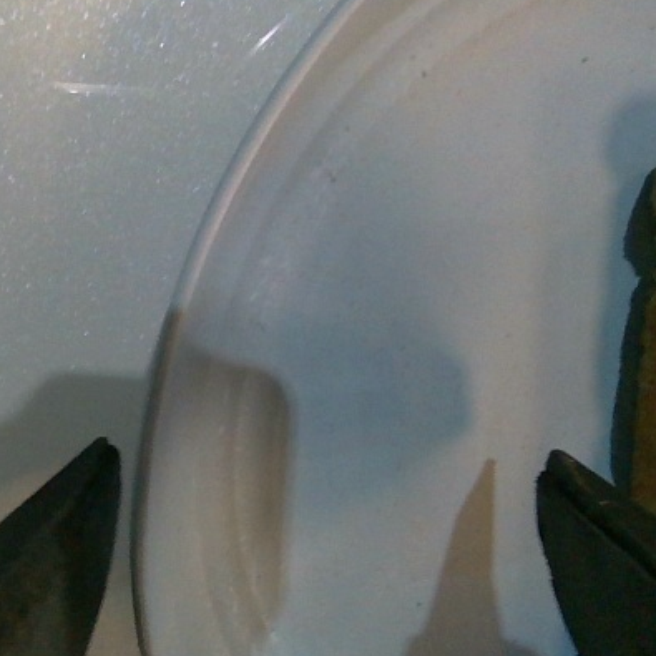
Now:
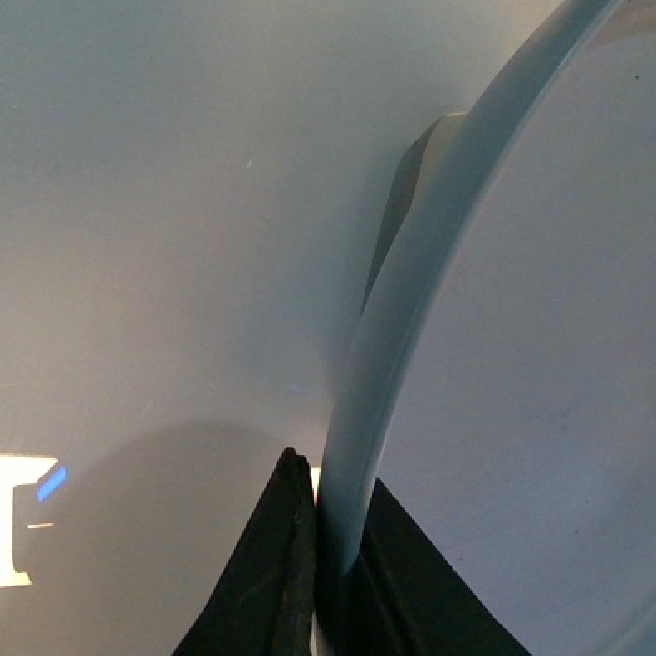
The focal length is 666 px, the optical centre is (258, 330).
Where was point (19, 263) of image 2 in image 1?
out of view
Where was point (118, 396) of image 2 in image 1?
out of view
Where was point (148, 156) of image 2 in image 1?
out of view
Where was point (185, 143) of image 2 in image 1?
out of view
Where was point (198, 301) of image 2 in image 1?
out of view
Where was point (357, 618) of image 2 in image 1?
on the gripper
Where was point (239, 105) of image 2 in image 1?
out of view
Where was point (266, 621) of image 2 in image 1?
on the gripper
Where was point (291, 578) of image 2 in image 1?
on the gripper
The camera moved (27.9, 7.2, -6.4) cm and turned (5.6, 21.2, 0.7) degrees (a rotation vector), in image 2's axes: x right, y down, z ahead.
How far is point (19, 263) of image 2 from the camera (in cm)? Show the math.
Match in image 1: out of view, so can't triangulate
Depth by eye ≈ 30.4 cm
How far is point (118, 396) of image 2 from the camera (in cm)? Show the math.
Match in image 1: out of view, so can't triangulate
Depth by eye ≈ 33.9 cm
